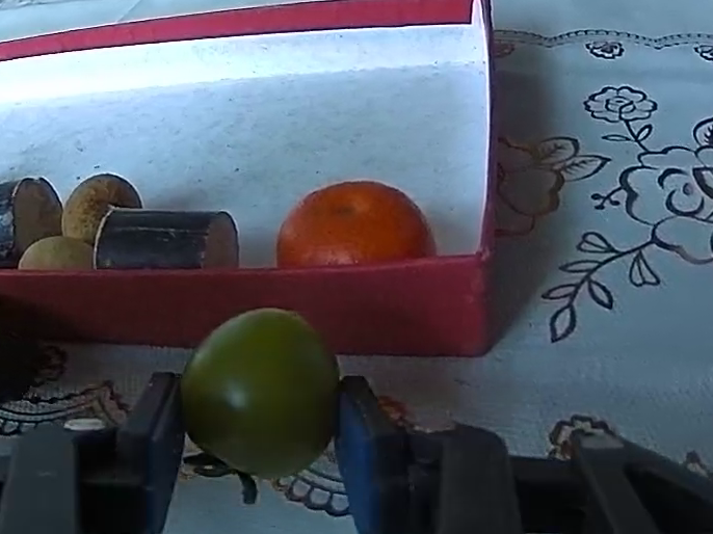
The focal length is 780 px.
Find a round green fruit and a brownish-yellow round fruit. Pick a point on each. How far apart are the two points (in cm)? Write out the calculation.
Round green fruit: pixel (259, 386), depth ≈ 13.1 cm
Brownish-yellow round fruit: pixel (109, 189), depth ≈ 25.9 cm
Offset in the image plane ≈ 6.2 cm
Depth offset = 25.9 - 13.1 = 12.8 cm
Straight-line distance = √(offset in the image plane² + depth offset²) = √(6.2² + 12.8²) = 14.2 cm
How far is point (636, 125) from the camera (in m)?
0.276
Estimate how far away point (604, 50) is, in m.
0.332
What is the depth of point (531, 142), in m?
0.281
